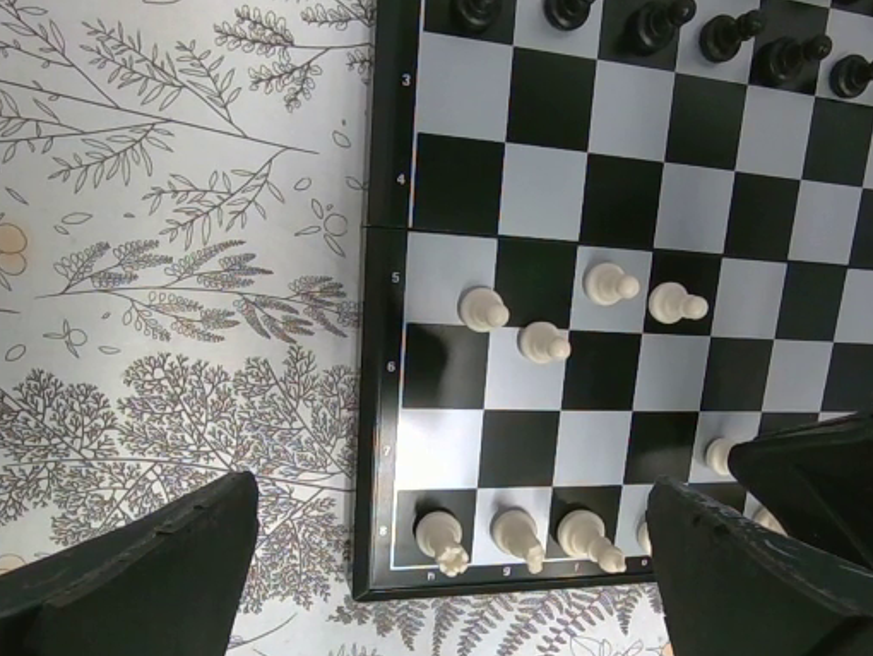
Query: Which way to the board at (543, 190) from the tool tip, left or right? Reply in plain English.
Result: The board at (543, 190) lies to the gripper's right.
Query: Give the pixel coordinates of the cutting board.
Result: I'd need a view that shows the cutting board, and this one doesn't.
